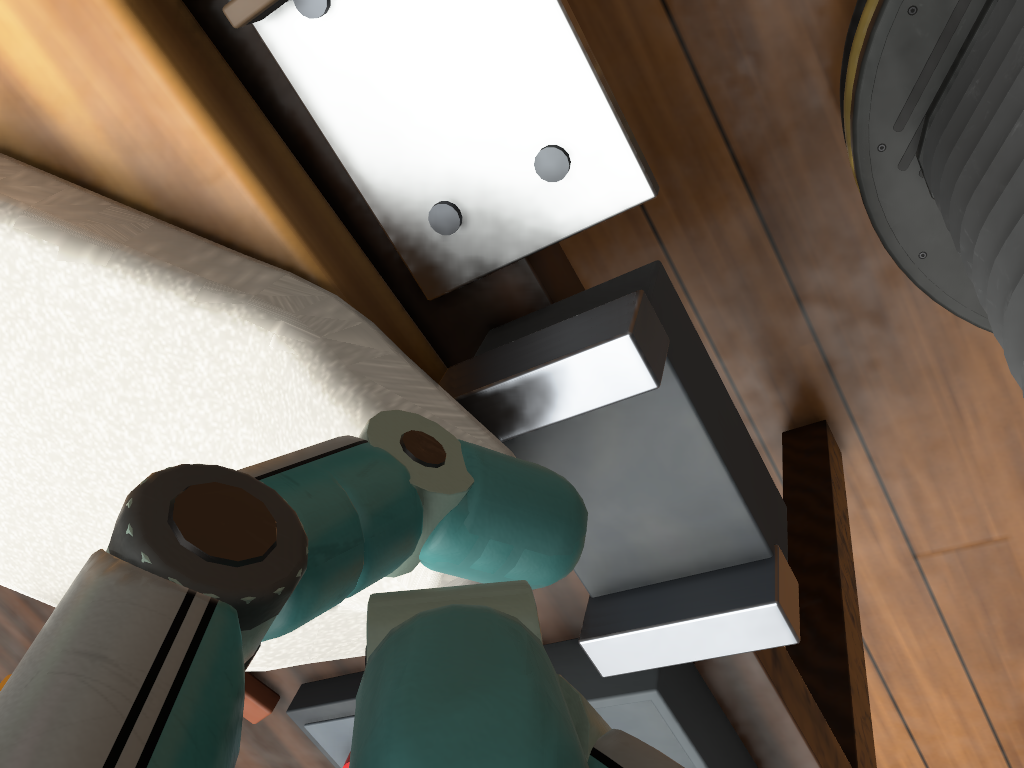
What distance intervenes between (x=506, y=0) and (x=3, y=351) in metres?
0.27

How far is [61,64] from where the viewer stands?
0.35 meters

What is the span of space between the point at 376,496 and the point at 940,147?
2.622 ft

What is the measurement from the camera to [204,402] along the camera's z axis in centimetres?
37.0

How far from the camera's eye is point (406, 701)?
0.06 m

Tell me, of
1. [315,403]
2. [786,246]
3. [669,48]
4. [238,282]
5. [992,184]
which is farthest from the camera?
[786,246]

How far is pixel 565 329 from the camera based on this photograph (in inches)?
14.21

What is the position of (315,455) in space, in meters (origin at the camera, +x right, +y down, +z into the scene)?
(-0.023, 0.008, 0.099)

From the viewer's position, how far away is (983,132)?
67.8cm

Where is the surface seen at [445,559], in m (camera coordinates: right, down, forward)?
(-0.009, 0.023, 0.112)

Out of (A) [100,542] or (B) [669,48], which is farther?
(B) [669,48]

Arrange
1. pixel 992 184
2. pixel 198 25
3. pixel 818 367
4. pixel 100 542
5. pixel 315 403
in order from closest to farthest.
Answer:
pixel 315 403 < pixel 198 25 < pixel 100 542 < pixel 992 184 < pixel 818 367

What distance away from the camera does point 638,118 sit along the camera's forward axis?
1.14 m

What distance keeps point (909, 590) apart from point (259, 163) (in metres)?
1.39

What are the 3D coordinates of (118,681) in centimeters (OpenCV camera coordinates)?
(-2.9, 2.2, 6.3)

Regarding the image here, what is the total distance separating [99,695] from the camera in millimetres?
61

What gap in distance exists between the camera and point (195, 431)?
37.9 cm

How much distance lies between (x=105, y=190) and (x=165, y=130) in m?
0.05

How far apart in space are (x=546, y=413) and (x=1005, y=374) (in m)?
1.08

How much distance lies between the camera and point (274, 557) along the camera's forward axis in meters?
0.08

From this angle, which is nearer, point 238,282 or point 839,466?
point 238,282

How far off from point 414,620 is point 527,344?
0.30 meters

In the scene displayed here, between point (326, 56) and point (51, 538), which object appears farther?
point (51, 538)
